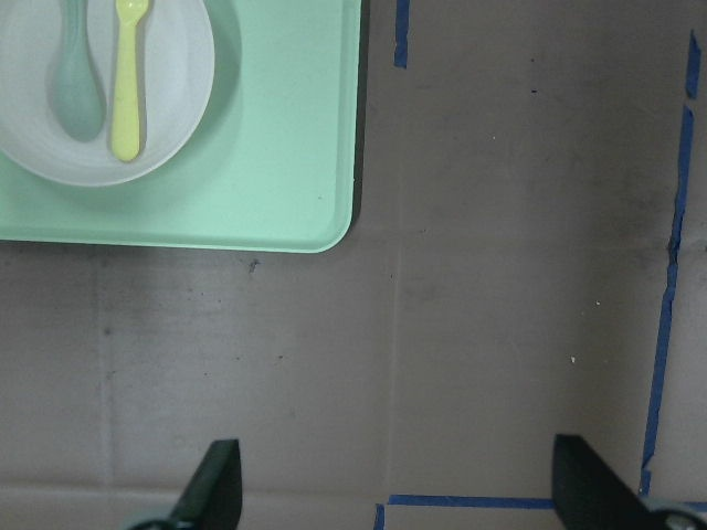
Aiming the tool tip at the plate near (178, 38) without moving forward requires fifteen centimetres left and twenty-one centimetres up.
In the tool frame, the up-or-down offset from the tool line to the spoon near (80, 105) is sixteen centimetres up.
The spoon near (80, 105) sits forty-one centimetres from the camera.
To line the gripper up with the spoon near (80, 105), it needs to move twenty-four centimetres left.
